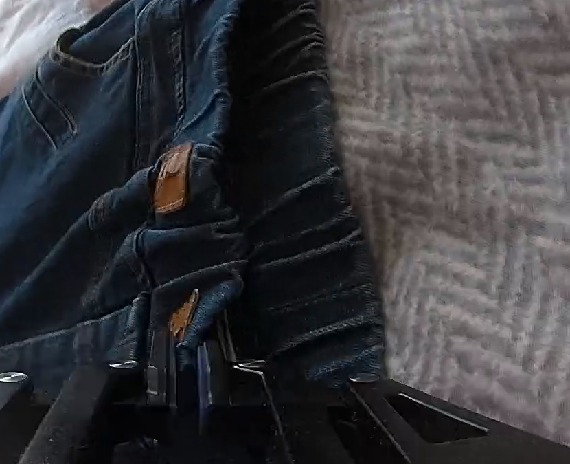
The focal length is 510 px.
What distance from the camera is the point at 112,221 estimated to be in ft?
0.644

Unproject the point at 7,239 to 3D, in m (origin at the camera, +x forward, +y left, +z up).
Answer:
(0.251, 0.150, -0.005)

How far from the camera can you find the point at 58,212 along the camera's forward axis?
23.5cm

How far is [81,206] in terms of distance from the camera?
0.228 m

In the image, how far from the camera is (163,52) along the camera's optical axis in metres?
0.209

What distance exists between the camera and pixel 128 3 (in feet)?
0.822

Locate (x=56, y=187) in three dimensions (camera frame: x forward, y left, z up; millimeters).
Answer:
(237, 113, 22)

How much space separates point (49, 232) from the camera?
23.7 centimetres

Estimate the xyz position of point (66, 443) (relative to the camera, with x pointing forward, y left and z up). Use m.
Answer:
(0.065, 0.030, -0.031)

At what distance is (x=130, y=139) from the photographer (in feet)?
0.712

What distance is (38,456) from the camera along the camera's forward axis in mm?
60

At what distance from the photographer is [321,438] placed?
7.3 centimetres
